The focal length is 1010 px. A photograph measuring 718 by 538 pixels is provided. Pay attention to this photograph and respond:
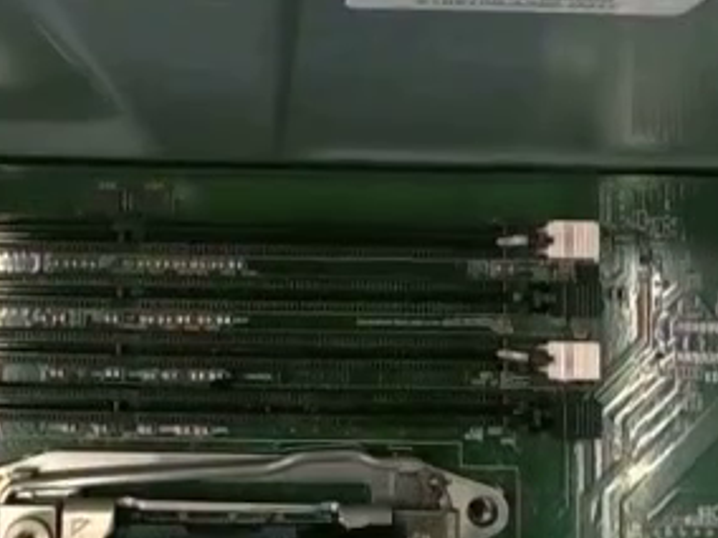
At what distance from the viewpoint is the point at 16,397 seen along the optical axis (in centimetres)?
18.2

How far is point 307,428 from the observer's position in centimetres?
18.6

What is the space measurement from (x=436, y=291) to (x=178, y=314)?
0.048 meters

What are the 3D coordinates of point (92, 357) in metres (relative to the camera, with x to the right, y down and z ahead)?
(-0.049, 0.016, 0.183)

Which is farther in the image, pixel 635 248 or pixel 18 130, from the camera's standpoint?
pixel 635 248

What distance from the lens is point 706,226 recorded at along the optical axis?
19.5 cm

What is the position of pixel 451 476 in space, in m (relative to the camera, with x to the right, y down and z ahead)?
(0.017, 0.038, 0.189)

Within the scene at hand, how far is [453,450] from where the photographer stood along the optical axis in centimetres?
19.0

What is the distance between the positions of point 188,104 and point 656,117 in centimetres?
6.5

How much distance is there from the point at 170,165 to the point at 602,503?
0.101 m

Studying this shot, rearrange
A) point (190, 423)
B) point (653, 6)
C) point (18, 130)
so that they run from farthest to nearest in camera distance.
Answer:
1. point (190, 423)
2. point (18, 130)
3. point (653, 6)

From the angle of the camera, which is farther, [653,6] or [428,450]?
[428,450]

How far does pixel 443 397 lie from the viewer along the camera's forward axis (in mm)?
188

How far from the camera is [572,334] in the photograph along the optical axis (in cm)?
18.1

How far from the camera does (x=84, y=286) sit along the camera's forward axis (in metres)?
0.183

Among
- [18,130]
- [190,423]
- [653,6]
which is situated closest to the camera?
[653,6]

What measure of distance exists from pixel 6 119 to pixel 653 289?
0.121 meters

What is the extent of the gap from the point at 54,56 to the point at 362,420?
0.321 ft

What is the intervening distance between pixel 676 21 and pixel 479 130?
0.065 m

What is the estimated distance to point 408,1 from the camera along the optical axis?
87 millimetres

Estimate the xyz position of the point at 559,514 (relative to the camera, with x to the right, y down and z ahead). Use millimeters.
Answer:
(37, 45, 192)

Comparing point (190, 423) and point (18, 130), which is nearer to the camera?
point (18, 130)

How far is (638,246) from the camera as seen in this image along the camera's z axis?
0.637ft
